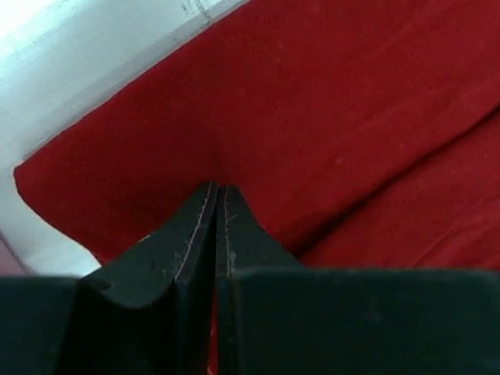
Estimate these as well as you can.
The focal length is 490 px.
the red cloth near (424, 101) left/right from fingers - Right by 0.065 m.
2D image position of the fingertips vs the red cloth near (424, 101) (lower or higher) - Lower.
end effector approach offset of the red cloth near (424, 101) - 0.026 m.
